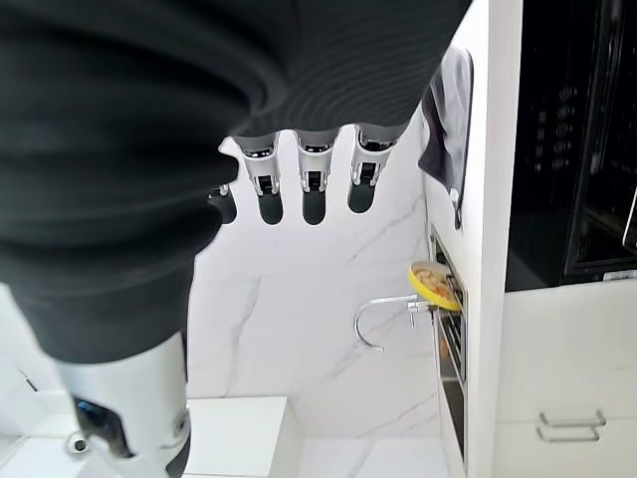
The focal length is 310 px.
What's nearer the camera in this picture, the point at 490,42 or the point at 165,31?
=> point at 165,31
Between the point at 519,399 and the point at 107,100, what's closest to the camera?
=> point at 107,100
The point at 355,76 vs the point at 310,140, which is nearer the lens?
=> point at 355,76
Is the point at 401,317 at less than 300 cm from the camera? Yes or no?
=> Yes.
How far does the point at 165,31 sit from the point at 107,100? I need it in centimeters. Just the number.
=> 1.3
